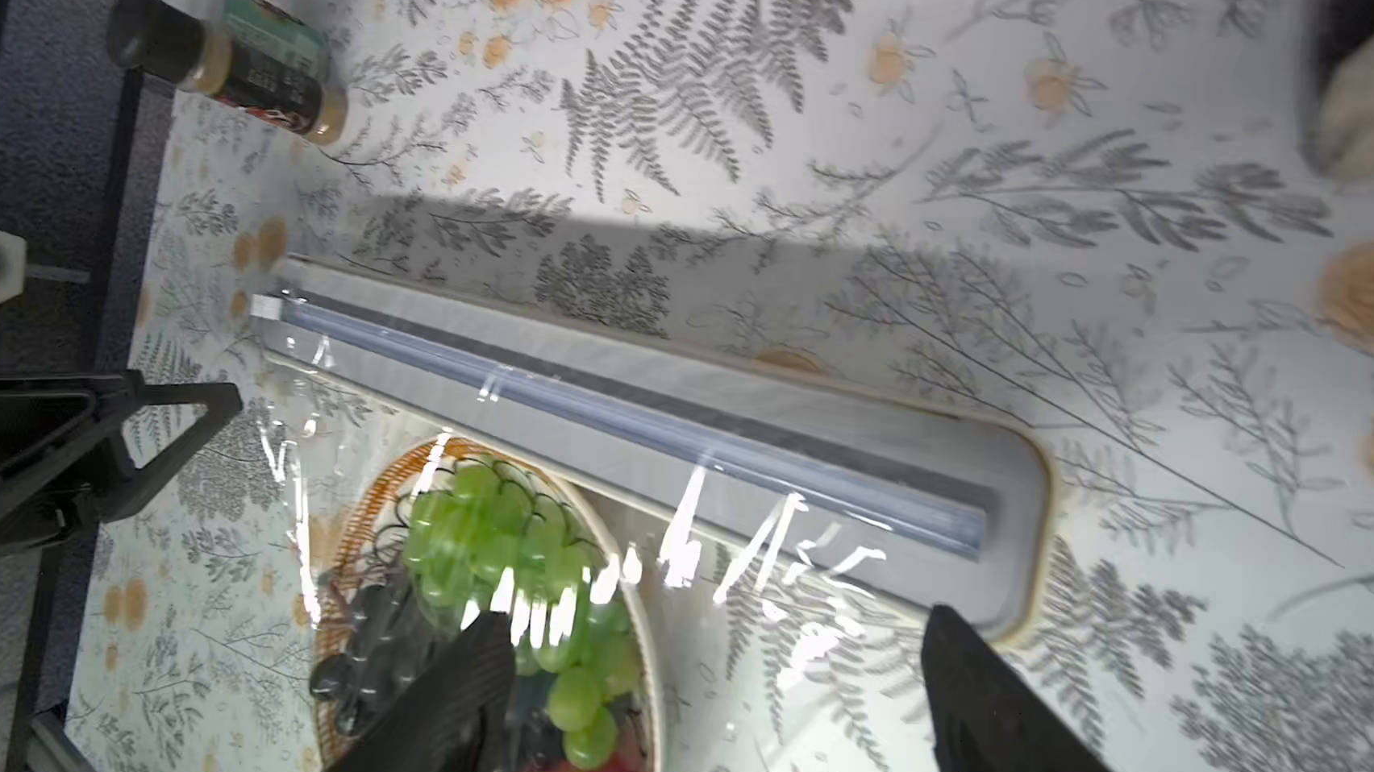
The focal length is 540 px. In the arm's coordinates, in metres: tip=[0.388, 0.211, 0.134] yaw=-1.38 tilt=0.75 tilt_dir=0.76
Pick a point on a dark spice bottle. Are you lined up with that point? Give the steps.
Dark spice bottle: pixel (160, 39)
Going straight down, the gripper lands at: (808, 559)
Gap right in the picture ≈ -0.336 m
Gap up in the picture ≈ 0.217 m
Picture right, in the arm's axes = (cos(yaw), sin(yaw)) = (cos(-1.38), sin(-1.38)) = (0.190, -0.982)
Picture up, in the arm's axes = (-sin(yaw), cos(yaw)) = (0.982, 0.190)
Move = gap right × picture right + gap up × picture up = -0.336 × (0.190, -0.982) + 0.217 × (0.982, 0.190) = (0.149, 0.371) m
Goal = tip + move = (0.388, 0.211) + (0.149, 0.371) = (0.537, 0.582) m
Distance to move = √(0.149² + 0.371²) = 0.400 m
Lined up (within 0.02 m)? 0.400 ≥ 0.02, so no
